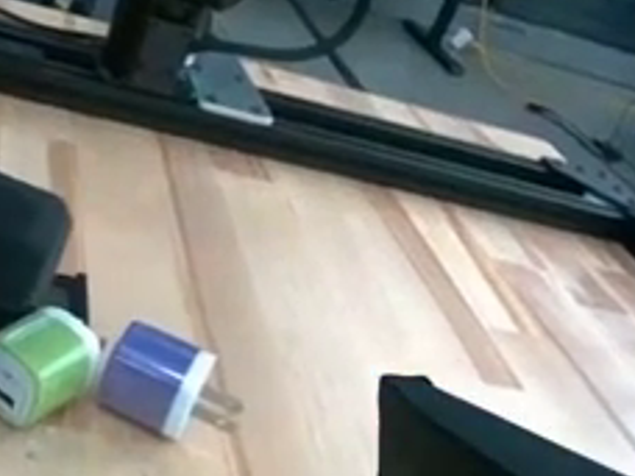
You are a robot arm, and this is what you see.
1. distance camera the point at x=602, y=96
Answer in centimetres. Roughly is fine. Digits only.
491
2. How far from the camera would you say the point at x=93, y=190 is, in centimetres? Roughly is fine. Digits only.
47
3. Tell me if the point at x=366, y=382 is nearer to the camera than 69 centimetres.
yes
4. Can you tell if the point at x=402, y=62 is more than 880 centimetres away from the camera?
no
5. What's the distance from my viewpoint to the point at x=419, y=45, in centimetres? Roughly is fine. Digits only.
460
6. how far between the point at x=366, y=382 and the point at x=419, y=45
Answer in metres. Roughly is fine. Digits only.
4.31
